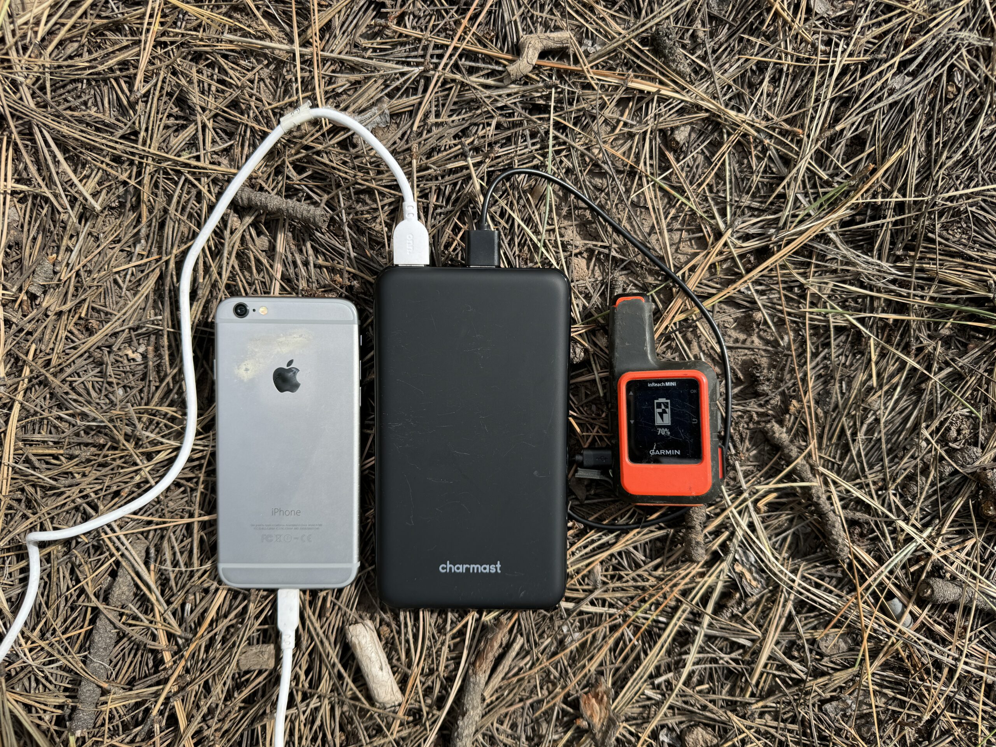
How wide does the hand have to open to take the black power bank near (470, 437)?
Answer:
0.088 m
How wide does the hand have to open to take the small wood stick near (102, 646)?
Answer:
0.011 m
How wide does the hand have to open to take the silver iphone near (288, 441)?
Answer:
0.067 m
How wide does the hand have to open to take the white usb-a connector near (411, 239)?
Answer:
0.017 m
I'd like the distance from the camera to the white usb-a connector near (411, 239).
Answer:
0.303 m
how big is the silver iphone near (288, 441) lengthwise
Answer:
0.138 m
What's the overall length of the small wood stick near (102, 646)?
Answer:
0.099 m
